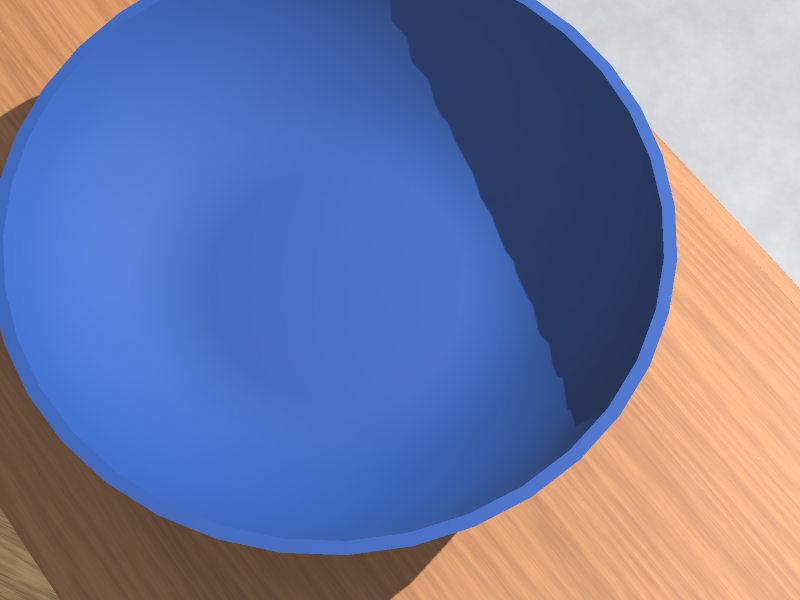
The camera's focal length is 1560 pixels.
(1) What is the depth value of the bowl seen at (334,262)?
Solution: 0.39 meters
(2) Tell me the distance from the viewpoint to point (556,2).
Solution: 1.96 meters
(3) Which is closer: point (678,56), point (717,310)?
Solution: Point (717,310)
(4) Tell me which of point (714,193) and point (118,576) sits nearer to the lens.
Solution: Point (118,576)
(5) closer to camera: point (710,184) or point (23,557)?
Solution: Point (23,557)
